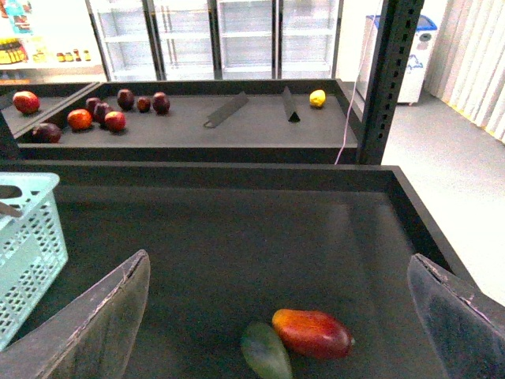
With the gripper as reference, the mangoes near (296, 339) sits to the right.
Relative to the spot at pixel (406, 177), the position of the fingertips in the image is lower.
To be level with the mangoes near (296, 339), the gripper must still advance 22.0 centimetres.
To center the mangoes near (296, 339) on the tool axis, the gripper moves 5.7 centimetres right and 35.5 centimetres down.
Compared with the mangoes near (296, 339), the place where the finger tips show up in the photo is higher.
